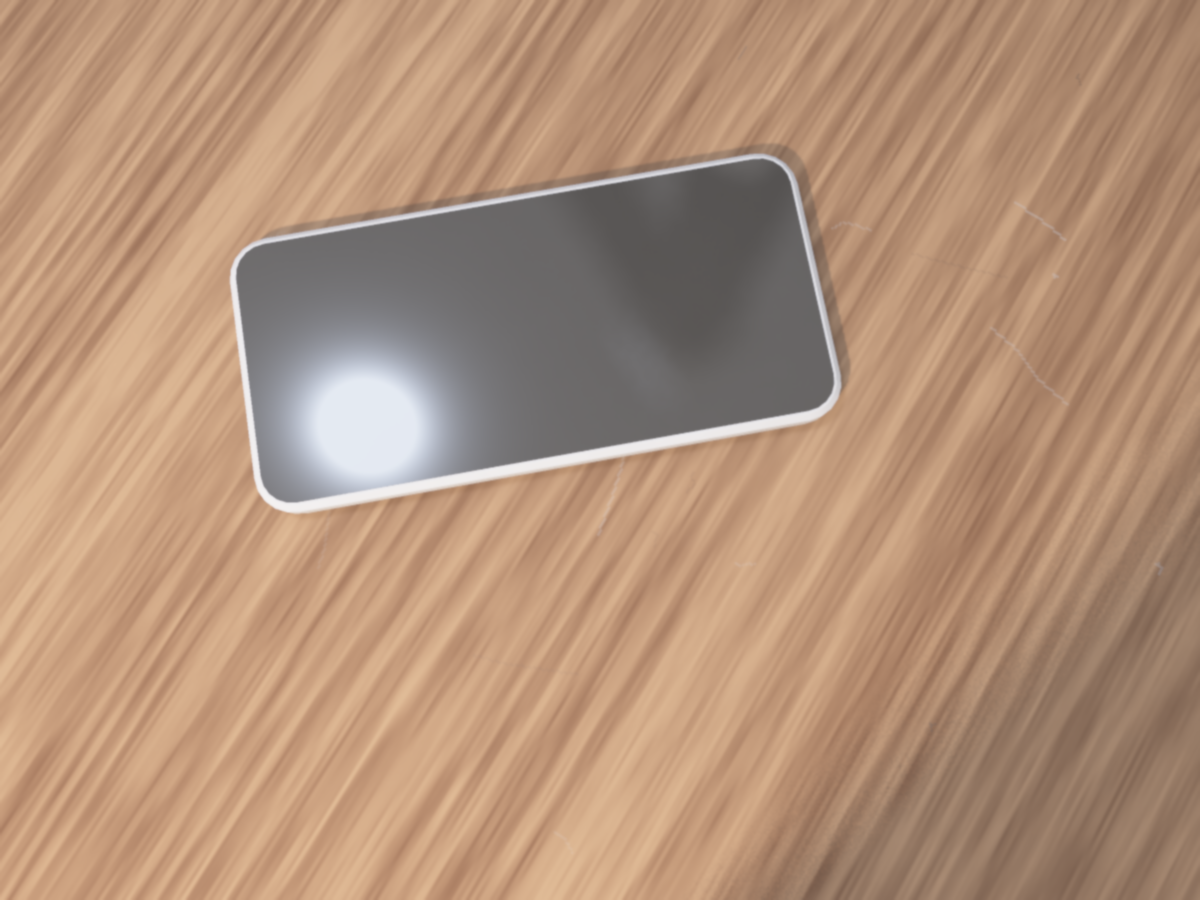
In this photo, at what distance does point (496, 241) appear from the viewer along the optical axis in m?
0.23

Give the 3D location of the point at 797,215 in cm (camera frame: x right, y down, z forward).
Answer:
(5.0, -6.0, 22.8)

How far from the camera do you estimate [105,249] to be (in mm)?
236

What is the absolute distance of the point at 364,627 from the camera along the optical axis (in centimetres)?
22.1

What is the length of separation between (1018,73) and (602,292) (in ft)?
0.43

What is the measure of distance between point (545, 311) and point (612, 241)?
2.5 cm

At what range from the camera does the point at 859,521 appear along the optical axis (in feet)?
0.74

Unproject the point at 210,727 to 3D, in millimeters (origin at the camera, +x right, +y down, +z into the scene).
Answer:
(-95, 68, 218)

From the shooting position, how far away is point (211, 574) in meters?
0.22

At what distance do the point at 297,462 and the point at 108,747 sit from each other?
0.08m

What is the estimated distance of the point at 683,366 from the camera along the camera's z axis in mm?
222

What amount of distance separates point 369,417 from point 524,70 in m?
0.10

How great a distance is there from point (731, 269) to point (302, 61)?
0.429 ft

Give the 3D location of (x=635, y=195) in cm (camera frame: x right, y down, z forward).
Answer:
(0.9, -6.5, 22.9)

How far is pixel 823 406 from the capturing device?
22.0 centimetres

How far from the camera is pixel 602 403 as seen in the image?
0.22 metres

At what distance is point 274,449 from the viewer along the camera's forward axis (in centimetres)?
22.0
